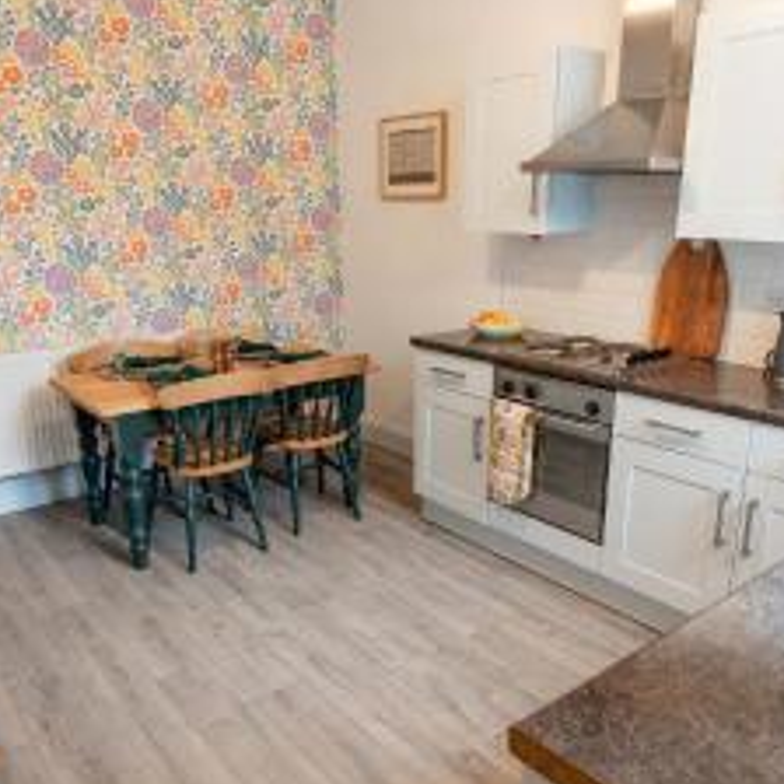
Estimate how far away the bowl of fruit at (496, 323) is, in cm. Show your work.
Edge pixels: (470, 325), (522, 325)
Actual size ≈ 24.2 cm
Size in pixels = 522 − 470 = 52 px
Focal length ≈ 790 px
Depth = focal length × actual size / size in pixels = 790 × 24.2 / 52 = 367.7 cm
